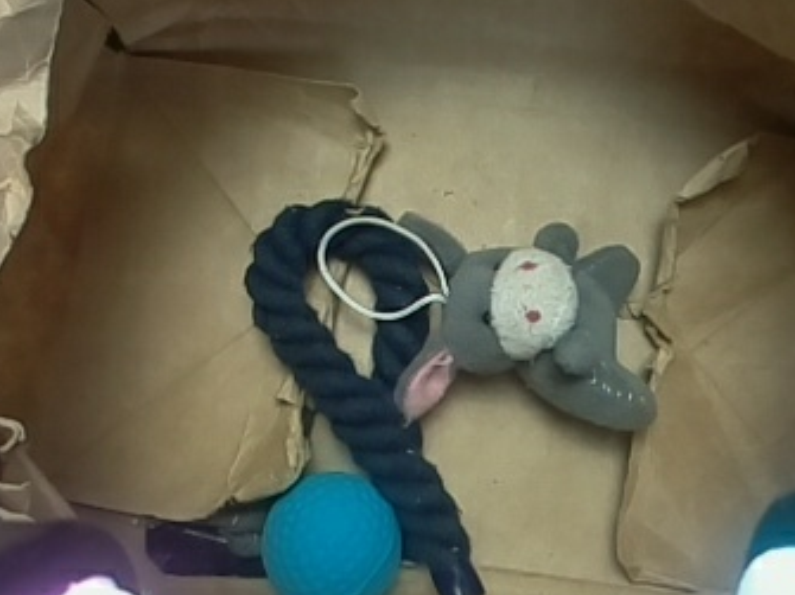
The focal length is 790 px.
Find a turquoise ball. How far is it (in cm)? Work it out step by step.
Pixel: (331, 546)
Opposite edges: (262, 546), (399, 546)
Apparent size = 399 - 262 = 137 px
Actual size ≈ 3.8 cm
Depth = focal length · actual size / apparent size = 790 · 3.8 / 137 = 21.9 cm
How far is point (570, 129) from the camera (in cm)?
26.4
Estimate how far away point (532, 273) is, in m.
0.216
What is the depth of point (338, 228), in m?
0.240
